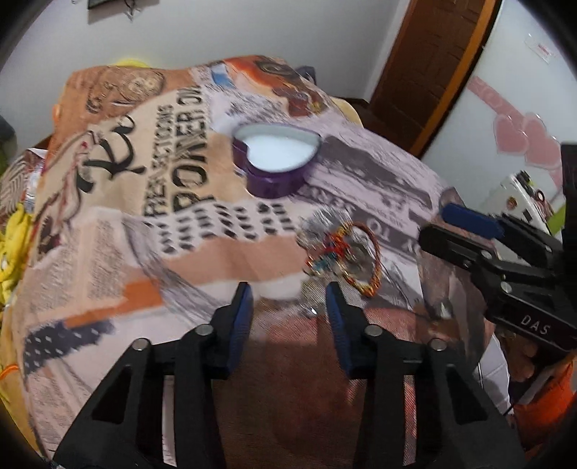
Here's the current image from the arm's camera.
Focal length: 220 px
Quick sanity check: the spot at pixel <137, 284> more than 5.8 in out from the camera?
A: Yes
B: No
B
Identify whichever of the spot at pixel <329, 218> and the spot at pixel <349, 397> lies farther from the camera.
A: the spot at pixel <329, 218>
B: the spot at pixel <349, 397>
A
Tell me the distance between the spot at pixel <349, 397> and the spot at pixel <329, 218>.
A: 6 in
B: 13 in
A
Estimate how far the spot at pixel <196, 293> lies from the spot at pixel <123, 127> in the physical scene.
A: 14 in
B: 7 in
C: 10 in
C
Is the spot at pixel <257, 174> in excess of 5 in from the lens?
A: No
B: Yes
B
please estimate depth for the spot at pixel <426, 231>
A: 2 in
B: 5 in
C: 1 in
B
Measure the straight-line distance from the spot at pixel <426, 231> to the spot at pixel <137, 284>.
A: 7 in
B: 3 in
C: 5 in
A
